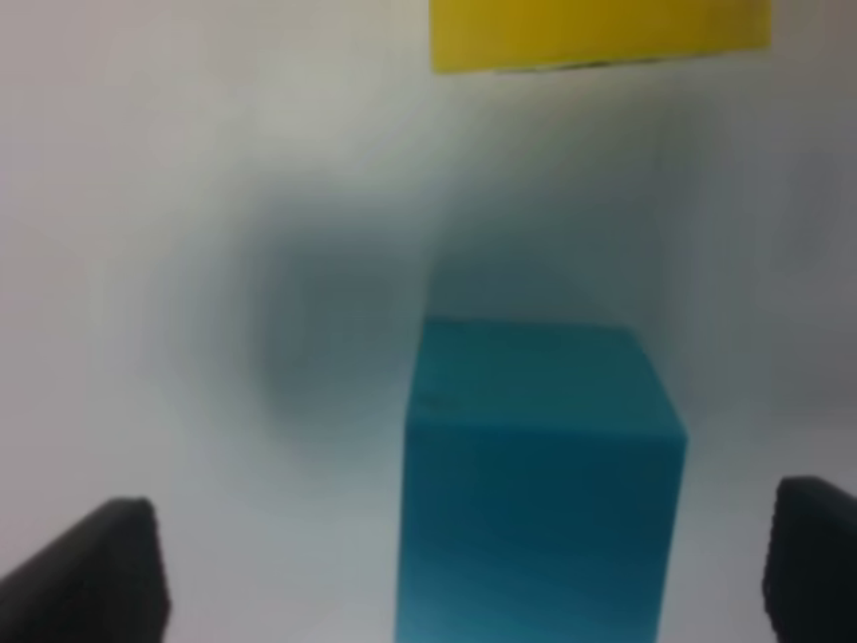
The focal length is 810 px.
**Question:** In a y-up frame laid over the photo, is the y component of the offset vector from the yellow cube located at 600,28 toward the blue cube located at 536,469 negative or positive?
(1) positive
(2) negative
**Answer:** (2) negative

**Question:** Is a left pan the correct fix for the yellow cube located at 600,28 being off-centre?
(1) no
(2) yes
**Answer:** (1) no

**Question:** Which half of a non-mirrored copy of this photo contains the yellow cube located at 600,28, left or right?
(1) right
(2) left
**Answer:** (1) right

